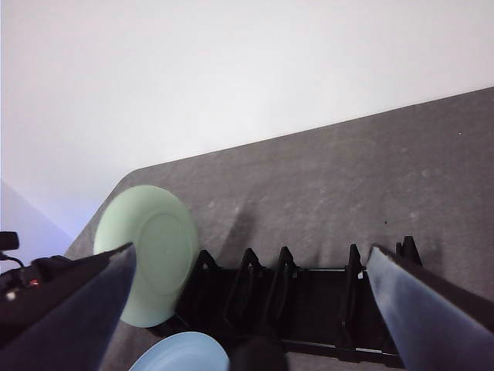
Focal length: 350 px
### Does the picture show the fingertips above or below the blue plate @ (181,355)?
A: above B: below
A

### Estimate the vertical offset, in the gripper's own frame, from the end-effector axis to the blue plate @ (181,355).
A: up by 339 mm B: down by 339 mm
B

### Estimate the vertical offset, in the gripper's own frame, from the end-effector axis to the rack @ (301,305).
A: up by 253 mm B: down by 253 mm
B

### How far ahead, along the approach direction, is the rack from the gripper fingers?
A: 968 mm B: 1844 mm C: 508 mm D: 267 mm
D

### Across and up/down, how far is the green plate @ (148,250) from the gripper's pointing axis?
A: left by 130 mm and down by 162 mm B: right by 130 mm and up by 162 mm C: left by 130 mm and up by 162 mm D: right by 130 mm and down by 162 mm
A

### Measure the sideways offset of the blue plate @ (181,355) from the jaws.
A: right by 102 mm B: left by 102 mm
B

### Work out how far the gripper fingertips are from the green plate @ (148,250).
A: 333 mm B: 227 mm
A

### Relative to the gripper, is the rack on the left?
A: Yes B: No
B

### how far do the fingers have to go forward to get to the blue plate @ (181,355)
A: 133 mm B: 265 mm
B

